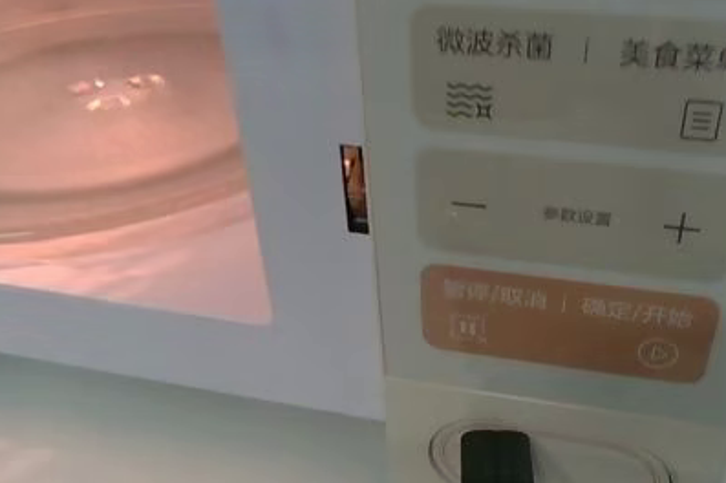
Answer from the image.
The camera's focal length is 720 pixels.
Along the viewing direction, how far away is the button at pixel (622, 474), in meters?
0.166 meters

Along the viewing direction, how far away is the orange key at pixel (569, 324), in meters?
0.146 meters

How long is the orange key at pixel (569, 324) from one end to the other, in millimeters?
59 millimeters

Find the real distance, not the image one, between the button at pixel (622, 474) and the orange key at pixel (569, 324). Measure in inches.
1.8 inches

